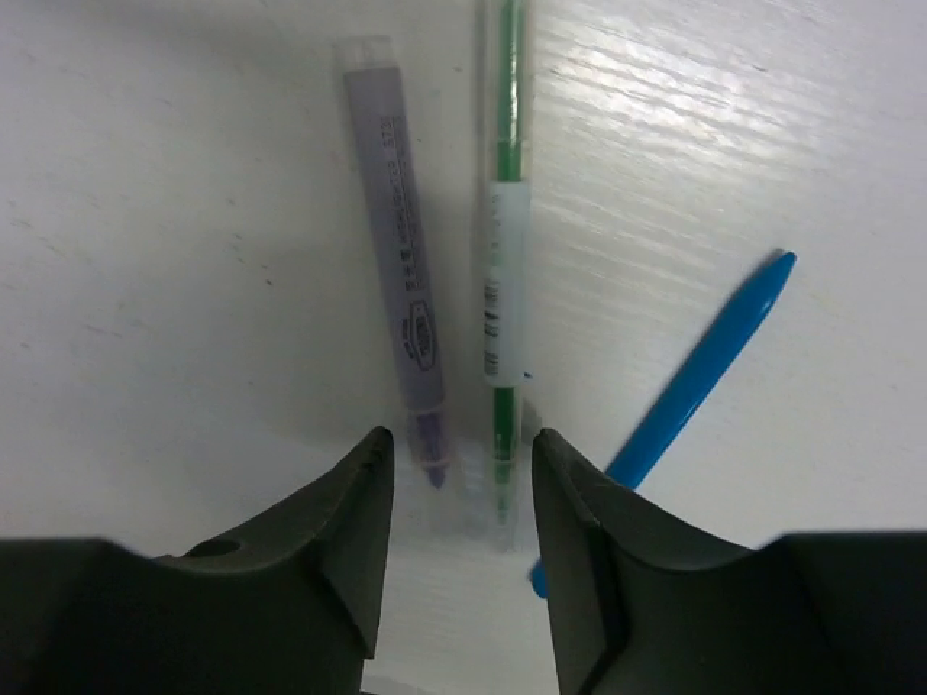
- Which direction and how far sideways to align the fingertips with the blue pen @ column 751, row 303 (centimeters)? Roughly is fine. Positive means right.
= 7
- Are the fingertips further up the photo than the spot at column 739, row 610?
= yes
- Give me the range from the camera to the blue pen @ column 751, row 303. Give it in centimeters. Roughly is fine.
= 14
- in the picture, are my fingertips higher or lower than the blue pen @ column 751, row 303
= lower
